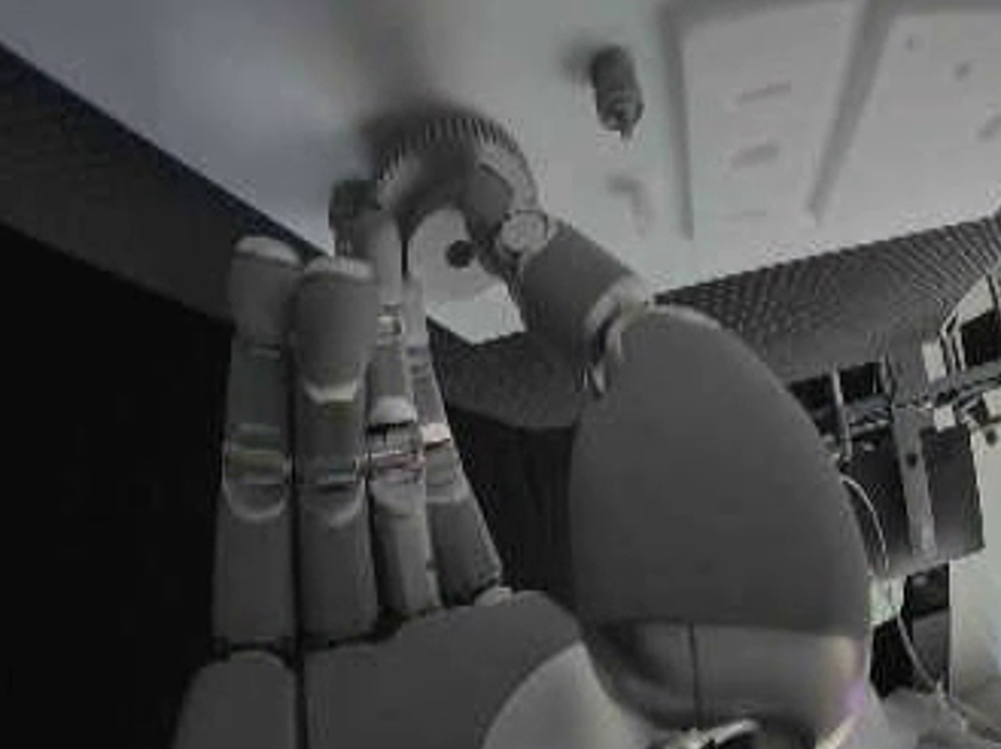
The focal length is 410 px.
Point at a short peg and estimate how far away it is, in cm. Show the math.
Location: (619, 89)
Edges: (605, 46), (628, 138)
Apparent size = √((628 - 605)² + (138 - 46)²) = 95 px
Actual size ≈ 2.3 cm
Distance = focal length · actual size / apparent size = 410 · 2.3 / 95 = 9.9 cm
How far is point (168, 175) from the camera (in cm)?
12.1
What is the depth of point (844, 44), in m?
0.085
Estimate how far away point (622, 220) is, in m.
0.179
